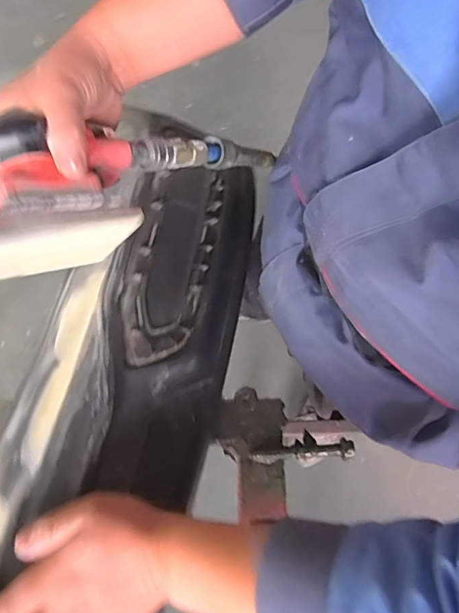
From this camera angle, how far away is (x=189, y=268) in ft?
1.668

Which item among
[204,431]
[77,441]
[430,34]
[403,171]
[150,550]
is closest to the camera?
[430,34]

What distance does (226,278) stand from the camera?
0.507 metres

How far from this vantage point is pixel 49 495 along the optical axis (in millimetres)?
396

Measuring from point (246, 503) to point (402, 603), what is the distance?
21.0cm

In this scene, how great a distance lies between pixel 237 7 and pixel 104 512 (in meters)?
0.392

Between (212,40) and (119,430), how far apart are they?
0.337 metres

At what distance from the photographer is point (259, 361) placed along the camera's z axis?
3.991ft

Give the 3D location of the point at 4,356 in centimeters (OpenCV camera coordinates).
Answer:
(-70.2, 15.2, 150.9)

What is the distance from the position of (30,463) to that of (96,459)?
5.3cm

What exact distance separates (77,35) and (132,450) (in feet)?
1.099

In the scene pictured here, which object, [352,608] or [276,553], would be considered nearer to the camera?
[352,608]

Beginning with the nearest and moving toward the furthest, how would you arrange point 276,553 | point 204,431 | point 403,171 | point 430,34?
1. point 430,34
2. point 403,171
3. point 276,553
4. point 204,431

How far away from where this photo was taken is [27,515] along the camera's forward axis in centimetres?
38.6

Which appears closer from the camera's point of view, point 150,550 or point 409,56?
point 409,56

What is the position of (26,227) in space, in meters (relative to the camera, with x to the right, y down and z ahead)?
(-0.119, -0.047, 0.277)

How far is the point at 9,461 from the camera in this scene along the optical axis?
16.58 inches

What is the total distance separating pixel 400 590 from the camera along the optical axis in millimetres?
269

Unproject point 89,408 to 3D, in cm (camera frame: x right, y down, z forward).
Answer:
(-12.1, 8.6, 42.1)

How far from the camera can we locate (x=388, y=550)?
0.964 feet

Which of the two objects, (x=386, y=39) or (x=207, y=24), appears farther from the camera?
(x=207, y=24)

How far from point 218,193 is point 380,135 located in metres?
0.299

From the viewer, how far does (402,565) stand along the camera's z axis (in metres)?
0.283
